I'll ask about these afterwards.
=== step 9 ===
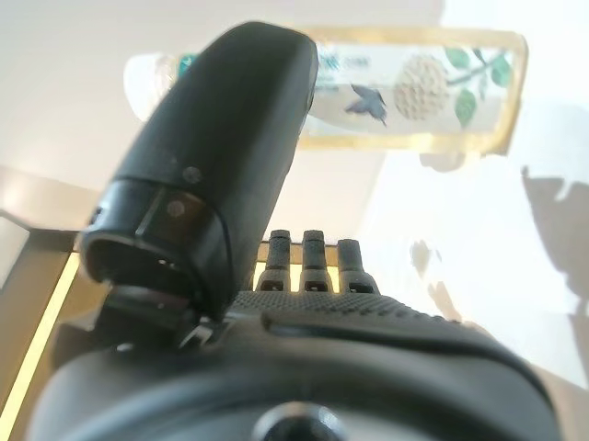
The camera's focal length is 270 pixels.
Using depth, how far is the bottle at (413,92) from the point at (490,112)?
Roughly 4.4 cm.
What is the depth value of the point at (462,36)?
Roughly 14.5 cm.
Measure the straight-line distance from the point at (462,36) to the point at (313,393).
Roughly 18.5 cm.
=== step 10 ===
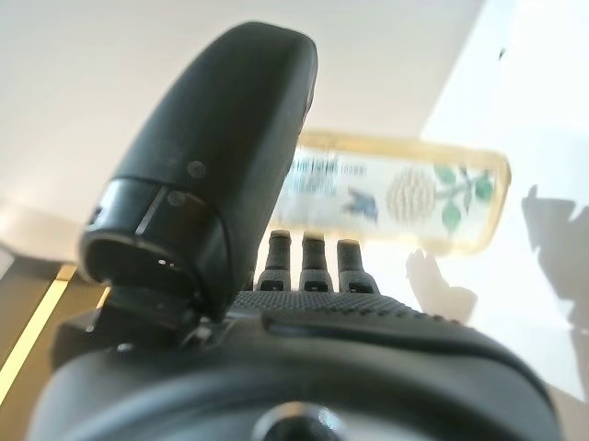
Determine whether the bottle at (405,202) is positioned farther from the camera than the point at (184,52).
No.
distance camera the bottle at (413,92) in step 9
Roughly 15.4 cm.
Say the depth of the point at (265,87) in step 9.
Roughly 7.3 cm.
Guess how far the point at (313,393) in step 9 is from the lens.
Roughly 4.8 cm.
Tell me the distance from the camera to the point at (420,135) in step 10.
Roughly 26.6 cm.
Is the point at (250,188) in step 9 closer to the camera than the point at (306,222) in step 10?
Yes.
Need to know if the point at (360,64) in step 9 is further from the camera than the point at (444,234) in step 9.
No.
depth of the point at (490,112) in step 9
Roughly 15.4 cm.
